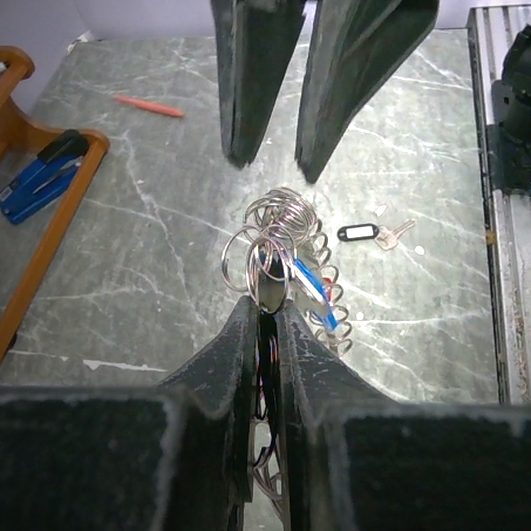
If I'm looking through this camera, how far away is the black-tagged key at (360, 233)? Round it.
21 in
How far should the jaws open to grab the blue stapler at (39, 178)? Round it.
2 in
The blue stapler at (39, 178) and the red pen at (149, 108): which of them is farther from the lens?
the red pen
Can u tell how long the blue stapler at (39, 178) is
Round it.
6 in
